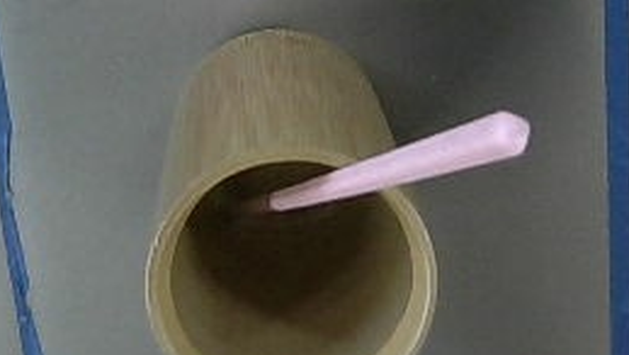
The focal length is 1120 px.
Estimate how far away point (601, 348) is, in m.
0.463
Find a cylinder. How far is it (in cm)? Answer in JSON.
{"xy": [292, 314], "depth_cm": 37.1}
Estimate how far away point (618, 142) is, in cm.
43.9
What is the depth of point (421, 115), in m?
0.436
